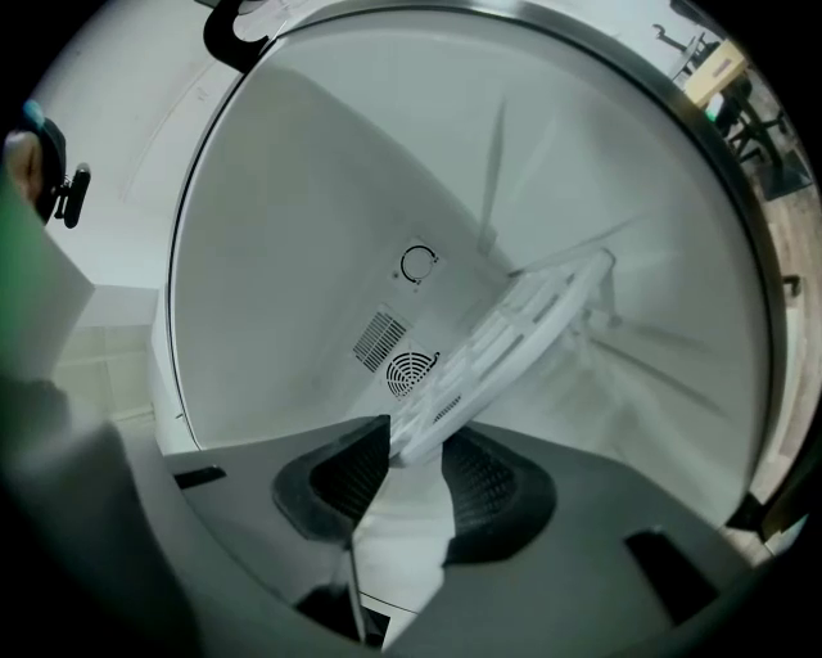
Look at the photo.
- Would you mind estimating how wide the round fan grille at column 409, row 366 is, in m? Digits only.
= 0.045
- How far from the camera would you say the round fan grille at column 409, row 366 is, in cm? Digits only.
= 25.4
